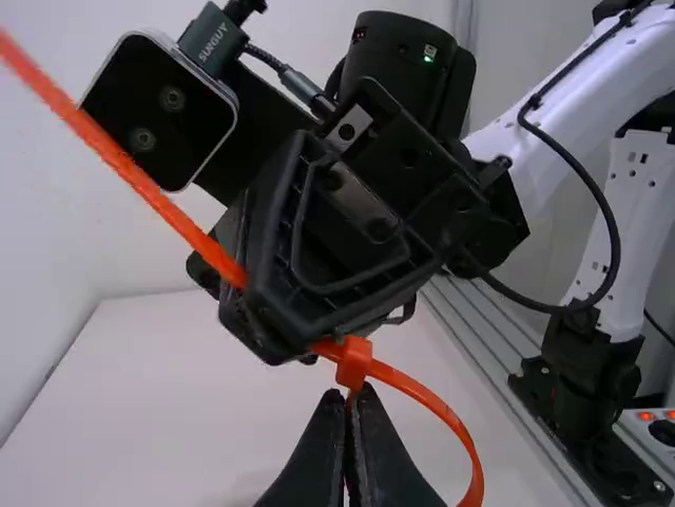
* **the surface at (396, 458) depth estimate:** 6 cm
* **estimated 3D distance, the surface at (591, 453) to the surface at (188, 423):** 50 cm
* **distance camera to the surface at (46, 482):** 48 cm
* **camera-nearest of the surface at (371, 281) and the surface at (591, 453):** The surface at (371, 281)
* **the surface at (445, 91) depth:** 23 cm
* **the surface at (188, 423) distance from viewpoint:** 56 cm
